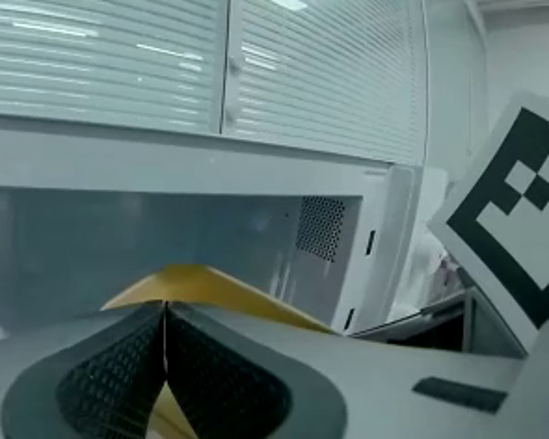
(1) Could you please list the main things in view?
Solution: Gripper fingers, a yellow object, a white box-like compartment, slatted panels, a black-and-white marker
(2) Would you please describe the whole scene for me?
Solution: Two dark, textured gripper fingers are in the foreground, with a yellow object just beyond them. Behind is a white box-like compartment with a perforated patch on its inner wall and pale slatted panels above it. A black-and-white patterned marker is on the right.
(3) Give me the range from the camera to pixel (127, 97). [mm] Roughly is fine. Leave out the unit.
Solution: 359
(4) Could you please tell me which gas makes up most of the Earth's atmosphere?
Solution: Nitrogen
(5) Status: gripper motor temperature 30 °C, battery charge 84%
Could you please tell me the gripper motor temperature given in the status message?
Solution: The gripper motor temperature is 30 °C.
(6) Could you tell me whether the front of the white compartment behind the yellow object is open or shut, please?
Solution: It is open, as its inside can be seen.
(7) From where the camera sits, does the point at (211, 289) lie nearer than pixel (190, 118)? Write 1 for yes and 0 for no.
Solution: 1
